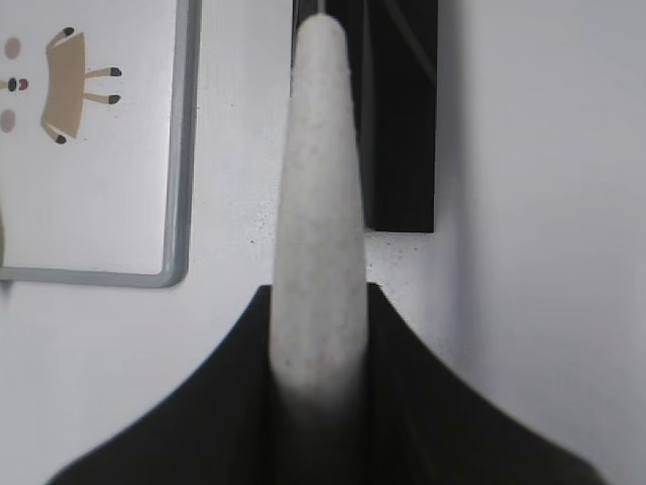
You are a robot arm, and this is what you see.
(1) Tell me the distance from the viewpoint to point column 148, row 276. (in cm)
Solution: 27.4
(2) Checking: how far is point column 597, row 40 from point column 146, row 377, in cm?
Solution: 29.7
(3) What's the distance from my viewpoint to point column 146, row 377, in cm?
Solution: 27.9
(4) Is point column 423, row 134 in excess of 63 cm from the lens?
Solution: No
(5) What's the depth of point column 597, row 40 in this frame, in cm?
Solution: 25.0
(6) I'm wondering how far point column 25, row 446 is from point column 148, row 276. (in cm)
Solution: 12.6
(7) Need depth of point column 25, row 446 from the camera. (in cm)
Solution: 28.8
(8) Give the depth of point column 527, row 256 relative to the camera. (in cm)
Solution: 25.3
